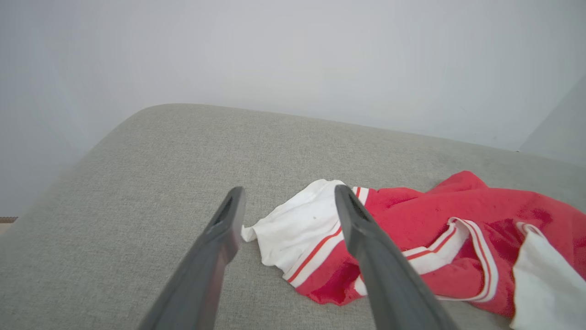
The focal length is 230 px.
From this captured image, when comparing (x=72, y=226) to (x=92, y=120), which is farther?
(x=92, y=120)

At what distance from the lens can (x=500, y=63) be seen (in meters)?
0.522

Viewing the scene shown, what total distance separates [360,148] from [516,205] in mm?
206

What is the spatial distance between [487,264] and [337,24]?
491 mm

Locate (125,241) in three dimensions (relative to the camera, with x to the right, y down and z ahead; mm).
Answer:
(-164, 79, 218)

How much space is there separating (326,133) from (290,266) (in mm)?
265

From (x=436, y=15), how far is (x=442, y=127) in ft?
0.988

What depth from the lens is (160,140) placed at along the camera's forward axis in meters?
0.350

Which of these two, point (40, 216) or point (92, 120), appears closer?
point (40, 216)

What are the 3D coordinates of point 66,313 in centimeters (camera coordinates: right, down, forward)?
(-18.2, 12.3, 16.9)

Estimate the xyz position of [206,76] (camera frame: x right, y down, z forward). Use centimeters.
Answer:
(-21.9, -21.4, 57.3)

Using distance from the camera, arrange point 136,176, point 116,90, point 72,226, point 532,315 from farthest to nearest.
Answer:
1. point 116,90
2. point 136,176
3. point 72,226
4. point 532,315

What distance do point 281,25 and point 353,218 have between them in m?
0.520

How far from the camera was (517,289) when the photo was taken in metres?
0.193

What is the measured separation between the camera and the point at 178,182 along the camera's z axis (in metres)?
0.281

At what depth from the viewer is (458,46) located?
50.5cm

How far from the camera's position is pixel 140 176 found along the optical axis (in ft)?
0.939

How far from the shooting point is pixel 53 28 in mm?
501

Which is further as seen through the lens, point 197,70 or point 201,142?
point 197,70

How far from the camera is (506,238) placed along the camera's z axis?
0.754ft

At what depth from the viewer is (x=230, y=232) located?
0.082 m

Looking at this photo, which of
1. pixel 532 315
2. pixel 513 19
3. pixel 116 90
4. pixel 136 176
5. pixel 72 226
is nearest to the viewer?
pixel 532 315

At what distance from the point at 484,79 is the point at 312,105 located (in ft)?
1.432
